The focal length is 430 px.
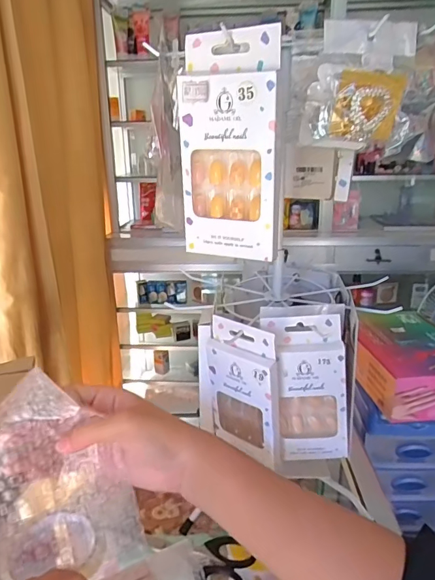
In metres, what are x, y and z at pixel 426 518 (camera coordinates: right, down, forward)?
(0.303, 0.331, 0.625)

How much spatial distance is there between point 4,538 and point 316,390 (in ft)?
0.881

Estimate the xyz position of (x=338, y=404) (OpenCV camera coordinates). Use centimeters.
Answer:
(10.6, 10.0, 37.9)

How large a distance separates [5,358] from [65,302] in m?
0.328

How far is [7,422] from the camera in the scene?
1.006ft

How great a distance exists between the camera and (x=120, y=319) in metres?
2.235

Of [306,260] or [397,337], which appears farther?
[306,260]

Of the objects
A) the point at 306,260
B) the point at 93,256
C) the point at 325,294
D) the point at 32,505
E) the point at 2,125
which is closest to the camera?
the point at 32,505

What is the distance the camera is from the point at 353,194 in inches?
75.08

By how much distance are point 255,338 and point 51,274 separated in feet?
3.394

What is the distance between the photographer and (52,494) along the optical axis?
0.339 meters

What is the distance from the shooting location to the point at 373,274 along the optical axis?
6.051ft

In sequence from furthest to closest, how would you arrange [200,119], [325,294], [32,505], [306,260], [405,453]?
[306,260], [405,453], [325,294], [32,505], [200,119]

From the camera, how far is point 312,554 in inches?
11.83

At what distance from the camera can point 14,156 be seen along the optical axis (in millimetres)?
1083

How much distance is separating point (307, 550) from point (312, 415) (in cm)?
11.6

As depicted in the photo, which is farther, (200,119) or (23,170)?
(23,170)

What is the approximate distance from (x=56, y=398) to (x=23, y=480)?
67 mm

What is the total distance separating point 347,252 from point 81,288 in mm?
1098

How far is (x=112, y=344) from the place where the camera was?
1.845m

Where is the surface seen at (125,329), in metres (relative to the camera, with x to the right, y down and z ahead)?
(-0.484, 0.207, 2.262)

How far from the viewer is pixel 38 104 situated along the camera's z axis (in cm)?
121.3
